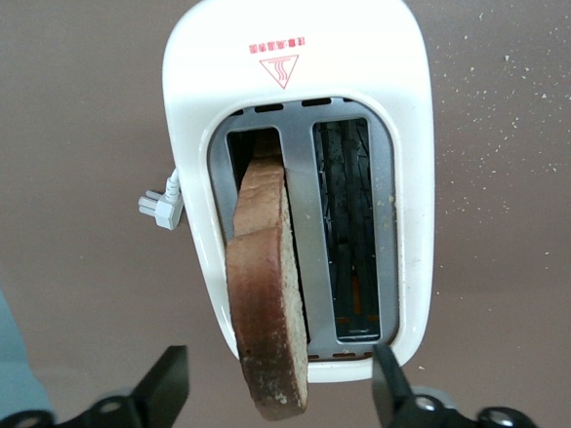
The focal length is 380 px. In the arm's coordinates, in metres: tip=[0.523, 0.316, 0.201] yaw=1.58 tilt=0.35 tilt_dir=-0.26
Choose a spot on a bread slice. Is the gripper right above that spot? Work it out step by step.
Bread slice: pixel (263, 277)
Spot straight below the gripper: (280, 358)
Gap right in the image ~ -0.002 m
Gap up in the image ~ 0.052 m
Image right, in the arm's axes = (cos(yaw), sin(yaw)) = (cos(1.58), sin(1.58)) = (-0.009, 1.000)
Image up, in the arm's axes = (-sin(yaw), cos(yaw)) = (-1.000, -0.009)
Move = gap right * image right + gap up * image up = -0.002 * (-0.009, 1.000) + 0.052 * (-1.000, -0.009) = (-0.052, -0.002) m
Target = tip + move = (0.523, 0.316) + (-0.052, -0.002) = (0.471, 0.314) m
Length of the move = sqrt((-0.052)**2 + (-0.002)**2) = 0.052 m
Lined up (within 0.02 m)? 0.052 >= 0.02, so no
